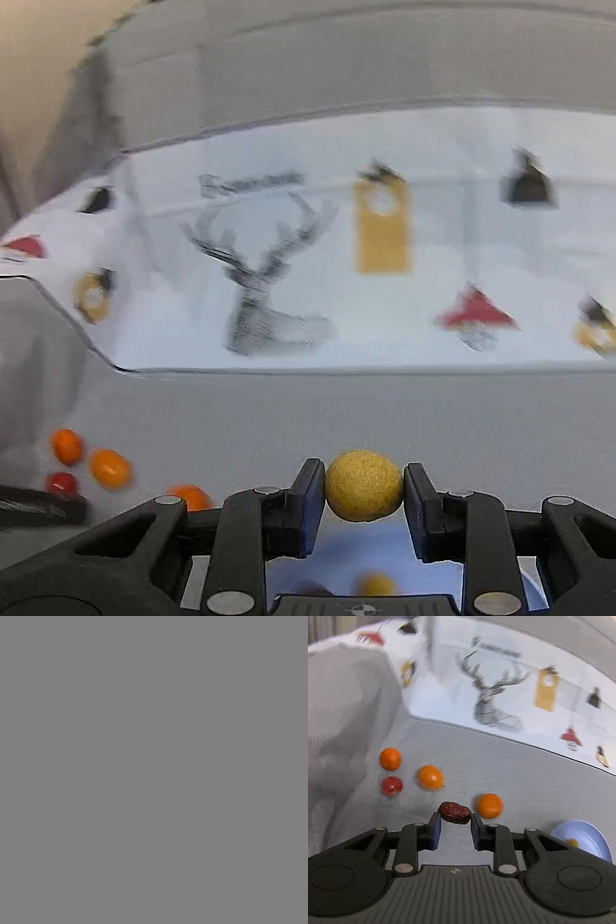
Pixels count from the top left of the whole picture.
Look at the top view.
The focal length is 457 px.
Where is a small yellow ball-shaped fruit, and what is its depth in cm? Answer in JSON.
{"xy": [364, 486], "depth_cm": 13.4}
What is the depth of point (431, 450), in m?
0.37
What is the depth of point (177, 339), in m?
0.52
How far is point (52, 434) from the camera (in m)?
0.40
